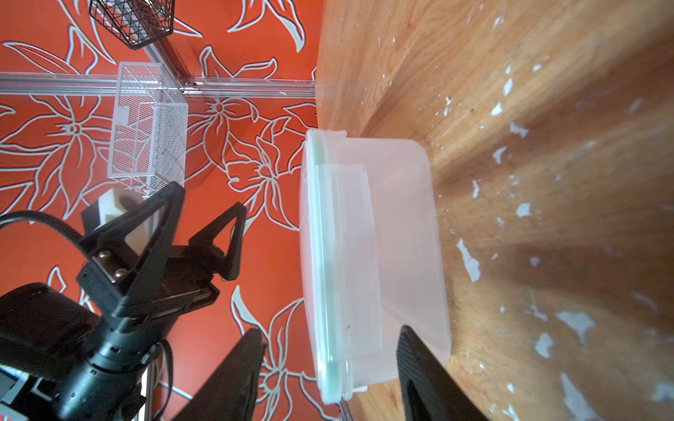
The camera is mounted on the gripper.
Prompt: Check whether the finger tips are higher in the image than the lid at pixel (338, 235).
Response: no

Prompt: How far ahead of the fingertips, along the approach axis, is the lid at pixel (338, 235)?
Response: 1.4 in

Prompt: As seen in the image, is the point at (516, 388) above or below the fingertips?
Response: below

